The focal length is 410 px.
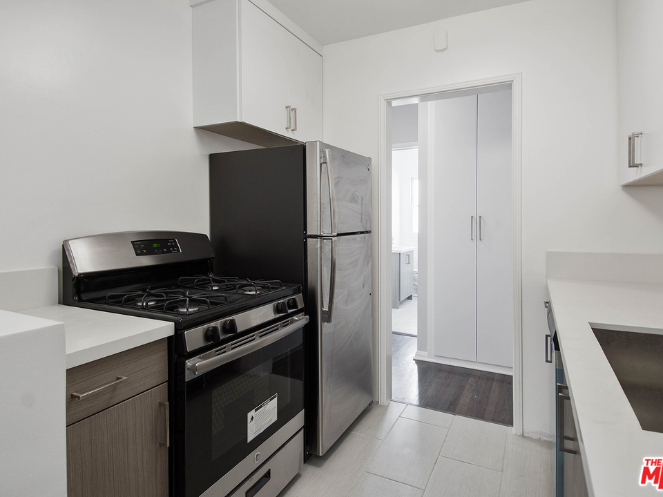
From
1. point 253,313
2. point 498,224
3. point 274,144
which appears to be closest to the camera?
point 253,313

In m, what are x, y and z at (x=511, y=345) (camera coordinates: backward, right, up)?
(-3.21, 1.41, -0.76)

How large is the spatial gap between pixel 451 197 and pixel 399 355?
1468mm

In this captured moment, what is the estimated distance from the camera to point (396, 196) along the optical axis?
277 inches

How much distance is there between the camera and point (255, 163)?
2.07 metres

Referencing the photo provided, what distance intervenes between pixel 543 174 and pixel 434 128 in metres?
1.32

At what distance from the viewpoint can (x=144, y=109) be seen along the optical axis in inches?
72.2

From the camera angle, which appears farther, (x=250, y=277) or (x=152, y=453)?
(x=250, y=277)

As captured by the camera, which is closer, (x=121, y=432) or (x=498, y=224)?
(x=121, y=432)

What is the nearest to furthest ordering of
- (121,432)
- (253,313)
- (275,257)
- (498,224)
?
(121,432), (253,313), (275,257), (498,224)

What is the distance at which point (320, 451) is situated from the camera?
201 cm

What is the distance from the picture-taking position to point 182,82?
80.0 inches

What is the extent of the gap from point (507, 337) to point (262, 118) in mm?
2480

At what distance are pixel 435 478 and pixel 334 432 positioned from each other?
53 cm

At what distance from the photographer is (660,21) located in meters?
1.38

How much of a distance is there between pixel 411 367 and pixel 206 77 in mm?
2625

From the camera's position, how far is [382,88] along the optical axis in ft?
8.77

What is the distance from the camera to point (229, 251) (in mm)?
2166

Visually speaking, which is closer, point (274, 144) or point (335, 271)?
point (335, 271)

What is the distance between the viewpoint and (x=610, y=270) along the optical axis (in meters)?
2.14

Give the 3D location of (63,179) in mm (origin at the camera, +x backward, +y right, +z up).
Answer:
(-1522, -1022, 262)

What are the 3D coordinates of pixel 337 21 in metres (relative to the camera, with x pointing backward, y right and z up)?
(-2.50, 0.04, 1.40)

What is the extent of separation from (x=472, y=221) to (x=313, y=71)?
1700 mm
